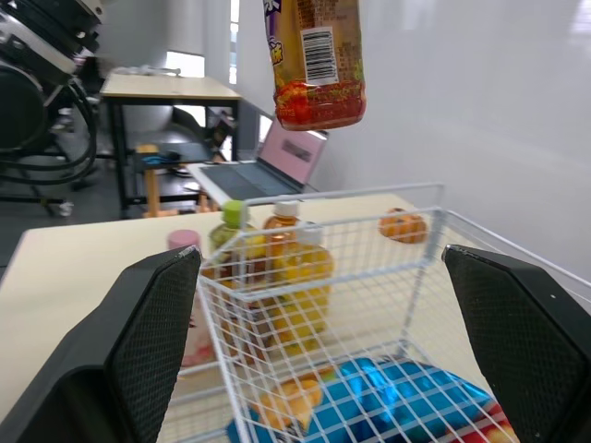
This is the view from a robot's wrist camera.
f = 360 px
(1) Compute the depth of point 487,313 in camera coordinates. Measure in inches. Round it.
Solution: 3 in.
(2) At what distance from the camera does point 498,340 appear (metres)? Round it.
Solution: 0.08 m.
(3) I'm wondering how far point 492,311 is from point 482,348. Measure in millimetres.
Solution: 11 mm.
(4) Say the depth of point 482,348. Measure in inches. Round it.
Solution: 3 in.
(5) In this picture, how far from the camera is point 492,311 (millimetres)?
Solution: 80 mm.
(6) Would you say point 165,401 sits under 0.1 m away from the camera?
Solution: Yes.
